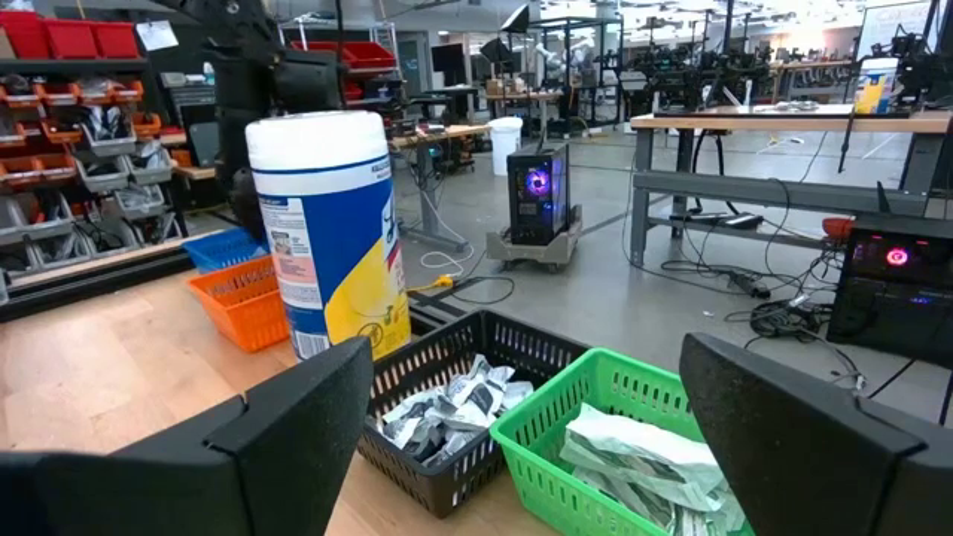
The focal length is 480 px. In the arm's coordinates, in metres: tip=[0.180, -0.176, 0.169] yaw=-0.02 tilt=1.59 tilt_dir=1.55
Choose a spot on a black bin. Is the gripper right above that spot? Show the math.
Black bin: at (453, 402)
Going straight down, the gripper lands: below the image
Offset right in the image ≈ -0.037 m
Offset up in the image ≈ 0.173 m
Image right, in the arm's axes = (cos(yaw), sin(yaw)) = (cos(-0.02), sin(-0.02)) = (1.000, -0.020)
Image up, in the arm's axes = (-sin(yaw), cos(yaw)) = (0.020, 1.000)
Move = offset right · image right + offset up · image up = -0.037 · (1.000, -0.020) + 0.173 · (0.020, 1.000) = (-0.034, 0.174) m
Goal = tip + move = (0.180, -0.176) + (-0.034, 0.174) = (0.146, -0.002) m
Distance to move = √((-0.034)² + 0.174²) = 0.177 m
Lined up (within 0.02 m)? 0.177 ≥ 0.02, so no
